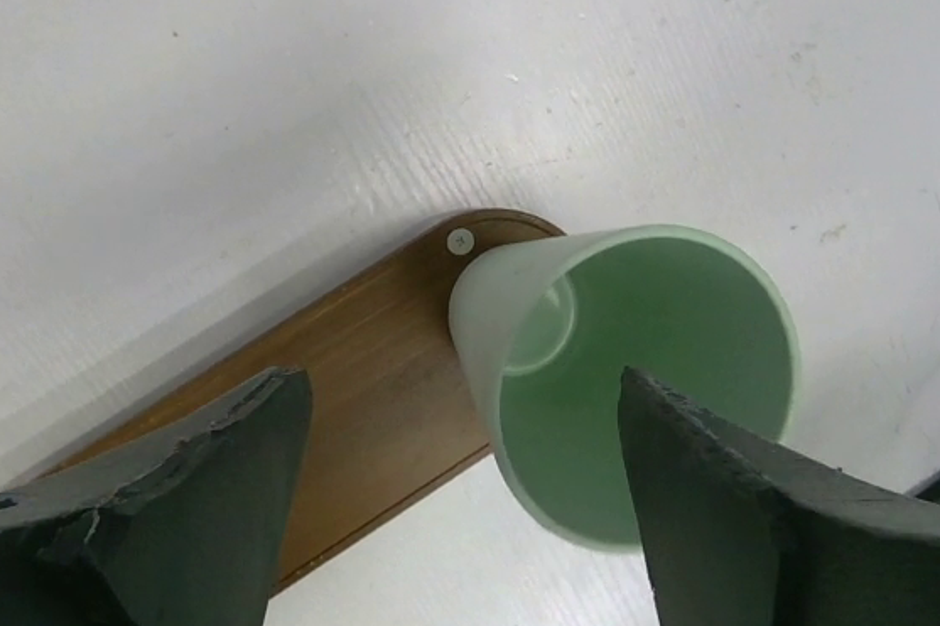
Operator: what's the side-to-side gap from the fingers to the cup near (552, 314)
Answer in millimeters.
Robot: About 41 mm right, I think.
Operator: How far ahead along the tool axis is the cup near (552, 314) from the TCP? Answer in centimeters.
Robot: 10.5 cm ahead.
